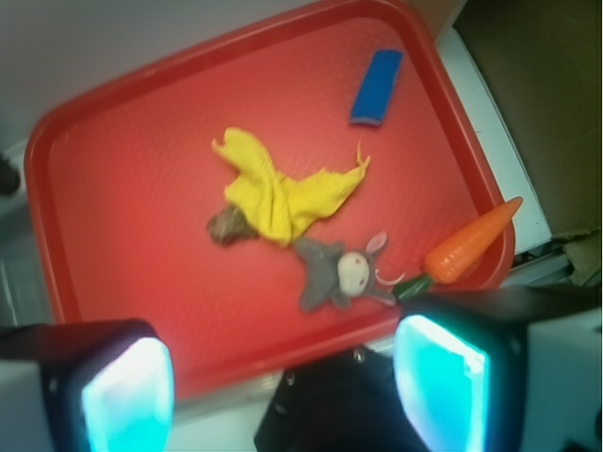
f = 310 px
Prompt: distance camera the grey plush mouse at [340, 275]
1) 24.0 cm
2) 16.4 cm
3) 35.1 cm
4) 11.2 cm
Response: 1

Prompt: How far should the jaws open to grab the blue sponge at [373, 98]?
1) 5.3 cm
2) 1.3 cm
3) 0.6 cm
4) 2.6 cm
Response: 4

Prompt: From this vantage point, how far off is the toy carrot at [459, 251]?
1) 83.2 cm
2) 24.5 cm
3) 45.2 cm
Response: 2

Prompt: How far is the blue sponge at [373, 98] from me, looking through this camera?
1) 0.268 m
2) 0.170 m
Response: 1

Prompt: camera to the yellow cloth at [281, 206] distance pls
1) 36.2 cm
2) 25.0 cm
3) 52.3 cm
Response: 2

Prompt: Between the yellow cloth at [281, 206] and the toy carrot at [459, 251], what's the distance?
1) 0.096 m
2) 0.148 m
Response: 2

